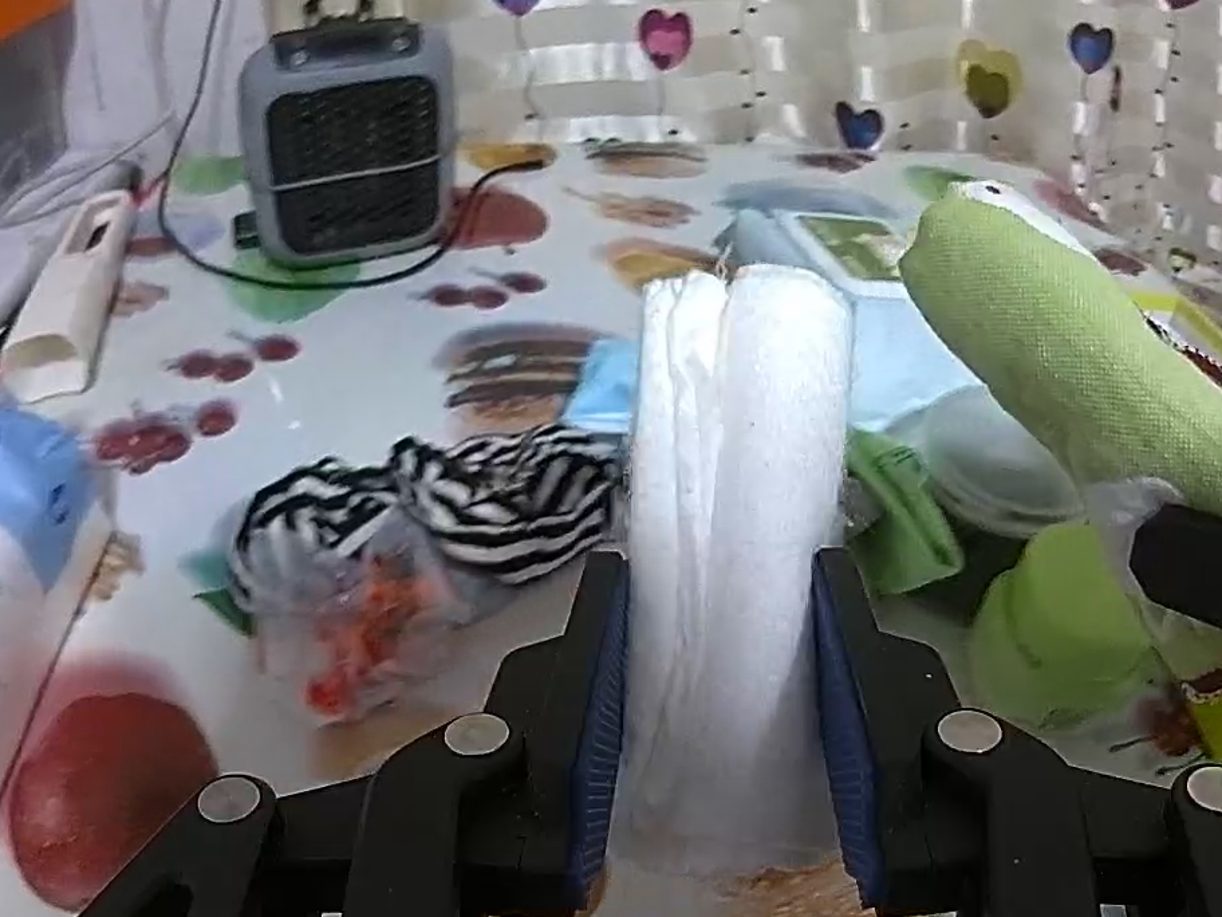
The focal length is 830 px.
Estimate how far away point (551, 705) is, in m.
0.086
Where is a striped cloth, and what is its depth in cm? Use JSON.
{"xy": [501, 506], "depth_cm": 27.2}
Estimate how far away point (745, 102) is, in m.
0.694
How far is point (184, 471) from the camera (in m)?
0.294
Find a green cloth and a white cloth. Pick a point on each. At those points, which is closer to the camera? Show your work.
Green cloth: pixel (911, 548), depth ≈ 25.9 cm
White cloth: pixel (740, 426), depth ≈ 12.7 cm
Comparison: 12.7 < 25.9
Answer: white cloth
